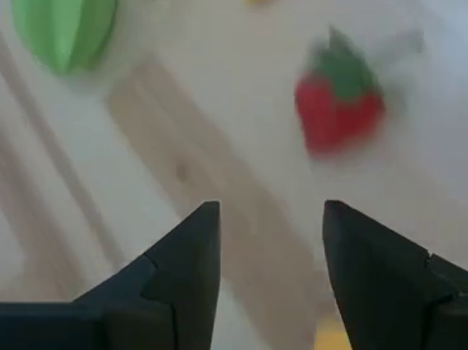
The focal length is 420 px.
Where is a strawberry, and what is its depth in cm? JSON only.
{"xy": [337, 104], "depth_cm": 13.7}
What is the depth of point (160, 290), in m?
0.061
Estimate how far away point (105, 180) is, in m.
0.206
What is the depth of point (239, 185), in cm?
17.9
